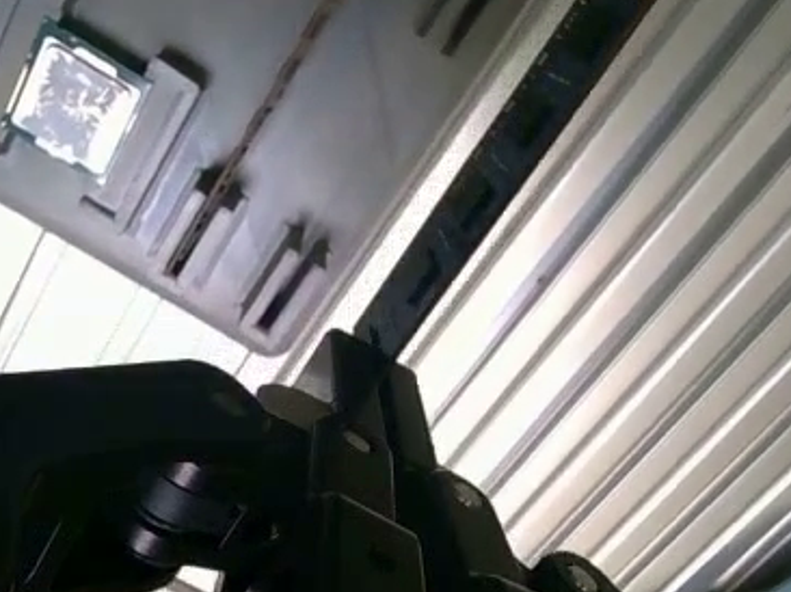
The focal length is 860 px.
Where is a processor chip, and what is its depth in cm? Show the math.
Location: (78, 100)
Opposite edges: (24, 76), (128, 130)
Size in pixels = √((128 − 24)² + (130 − 76)²) = 117 px
Physical size ≈ 3.5 cm
Depth = focal length × physical size ÷ size in pixels = 860 × 3.5 ÷ 117 = 25.7 cm
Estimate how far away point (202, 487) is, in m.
0.104
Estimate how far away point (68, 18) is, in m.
0.266
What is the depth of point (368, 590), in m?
0.084
